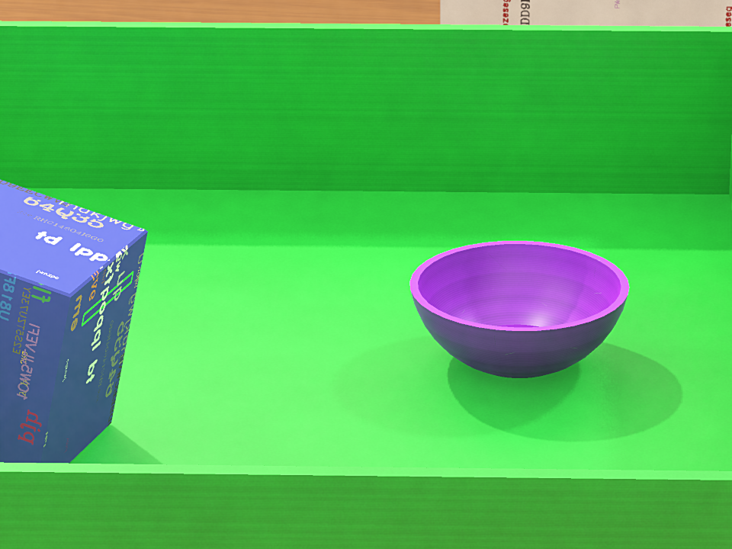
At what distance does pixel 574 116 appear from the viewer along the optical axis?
1373mm

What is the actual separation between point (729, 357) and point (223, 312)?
7.68 inches

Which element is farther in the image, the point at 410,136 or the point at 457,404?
the point at 410,136

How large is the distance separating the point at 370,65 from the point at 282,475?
395 millimetres

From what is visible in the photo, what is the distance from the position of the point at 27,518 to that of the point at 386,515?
4.31 inches

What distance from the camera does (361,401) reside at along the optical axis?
120.9 cm

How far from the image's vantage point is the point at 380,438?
1182 mm

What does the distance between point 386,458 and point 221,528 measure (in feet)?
0.547

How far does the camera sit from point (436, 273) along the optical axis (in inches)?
49.25

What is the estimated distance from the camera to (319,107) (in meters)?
1.375

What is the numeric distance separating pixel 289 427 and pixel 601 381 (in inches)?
4.72

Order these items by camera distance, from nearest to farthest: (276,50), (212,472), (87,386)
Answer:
(212,472) → (87,386) → (276,50)

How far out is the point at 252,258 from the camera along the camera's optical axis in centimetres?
132.7

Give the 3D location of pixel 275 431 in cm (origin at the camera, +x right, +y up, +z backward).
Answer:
(-3.2, -5.6, -118.8)

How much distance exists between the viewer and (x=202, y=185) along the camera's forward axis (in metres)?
1.391

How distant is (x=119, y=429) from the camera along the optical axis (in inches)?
46.81

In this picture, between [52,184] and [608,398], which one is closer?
[608,398]

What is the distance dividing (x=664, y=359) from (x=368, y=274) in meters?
0.135

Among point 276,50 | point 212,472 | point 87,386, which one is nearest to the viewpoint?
point 212,472

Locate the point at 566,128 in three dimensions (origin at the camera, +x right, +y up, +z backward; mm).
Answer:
(83, 60, -1376)

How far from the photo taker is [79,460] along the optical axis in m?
1.168

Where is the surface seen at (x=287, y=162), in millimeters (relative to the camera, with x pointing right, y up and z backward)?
(-33, 47, -1386)
